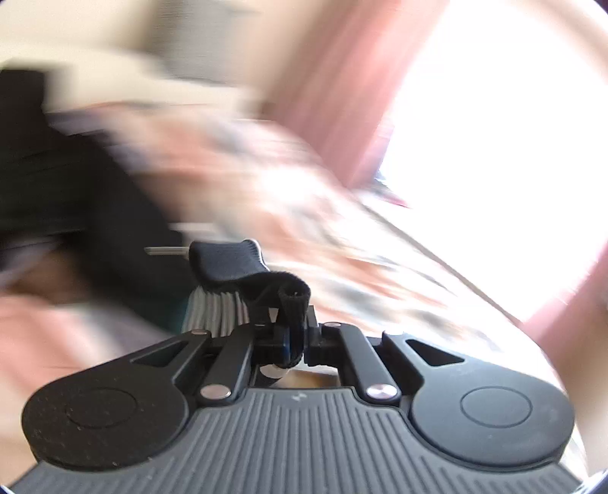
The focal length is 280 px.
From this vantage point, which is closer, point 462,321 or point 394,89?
point 462,321

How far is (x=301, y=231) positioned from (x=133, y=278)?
45.8 centimetres

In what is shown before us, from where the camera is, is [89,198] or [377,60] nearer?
[89,198]

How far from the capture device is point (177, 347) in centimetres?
8.2

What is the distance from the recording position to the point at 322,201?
96.4cm

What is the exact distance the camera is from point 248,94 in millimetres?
1563

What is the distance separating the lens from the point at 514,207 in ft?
4.49

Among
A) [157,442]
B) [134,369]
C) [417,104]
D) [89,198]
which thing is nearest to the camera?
[157,442]

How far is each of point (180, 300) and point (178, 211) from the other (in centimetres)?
19.8

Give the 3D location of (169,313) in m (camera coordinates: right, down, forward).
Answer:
(-0.166, 0.091, 0.329)

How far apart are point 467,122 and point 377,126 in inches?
23.73

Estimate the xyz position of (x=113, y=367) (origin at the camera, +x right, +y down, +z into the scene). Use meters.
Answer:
(-0.051, 0.035, 0.061)

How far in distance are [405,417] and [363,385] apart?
1.5 cm

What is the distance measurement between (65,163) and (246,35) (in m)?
1.39

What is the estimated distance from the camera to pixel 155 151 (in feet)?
1.57

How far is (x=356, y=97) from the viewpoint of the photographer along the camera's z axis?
4.860 feet

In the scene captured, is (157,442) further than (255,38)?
No

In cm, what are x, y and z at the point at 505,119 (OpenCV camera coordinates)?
(124.5, -73.7, 124.1)

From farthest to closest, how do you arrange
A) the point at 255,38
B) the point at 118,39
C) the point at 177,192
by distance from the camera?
the point at 255,38 > the point at 118,39 > the point at 177,192

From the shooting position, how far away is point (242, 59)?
132.6cm

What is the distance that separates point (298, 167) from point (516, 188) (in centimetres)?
138.1

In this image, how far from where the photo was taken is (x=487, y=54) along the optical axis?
1161 millimetres

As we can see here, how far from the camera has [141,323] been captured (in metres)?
0.30
